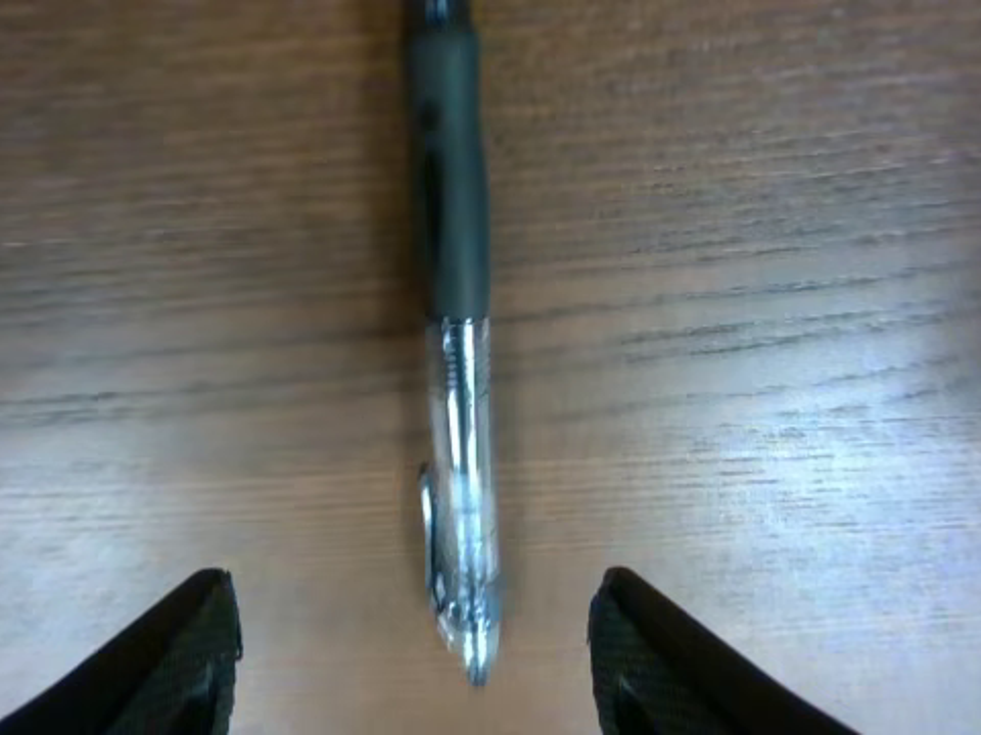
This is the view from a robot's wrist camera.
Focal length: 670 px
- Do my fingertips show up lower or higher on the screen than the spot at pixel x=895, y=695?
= higher
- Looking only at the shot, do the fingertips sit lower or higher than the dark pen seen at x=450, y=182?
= lower
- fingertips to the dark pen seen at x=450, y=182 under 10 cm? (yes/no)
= yes
